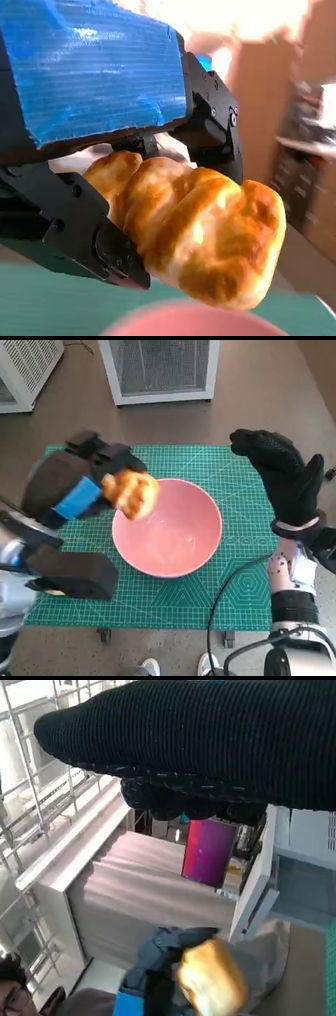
**Which sits further from the lens, the spot at (x=328, y=269) or the spot at (x=335, y=110)?**
spot at (x=335, y=110)

**For this image, is the spot at (x=270, y=58) less than 1.6 m away from the camera? Write 1 for yes and 0 for no.**
0

**how far is it the spot at (x=309, y=189) to the spot at (x=251, y=124)
Report lengths in m. Just the number.**
1.51

